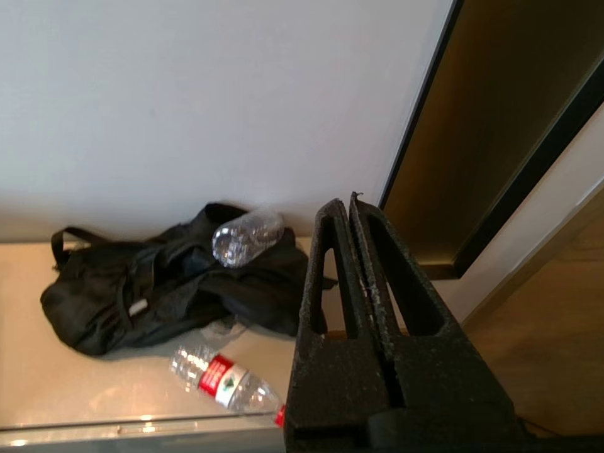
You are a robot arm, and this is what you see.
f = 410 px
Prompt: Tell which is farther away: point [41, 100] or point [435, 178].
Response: point [435, 178]

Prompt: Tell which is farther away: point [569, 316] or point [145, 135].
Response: point [569, 316]

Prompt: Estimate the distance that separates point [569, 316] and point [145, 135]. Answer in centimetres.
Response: about 184.4 cm

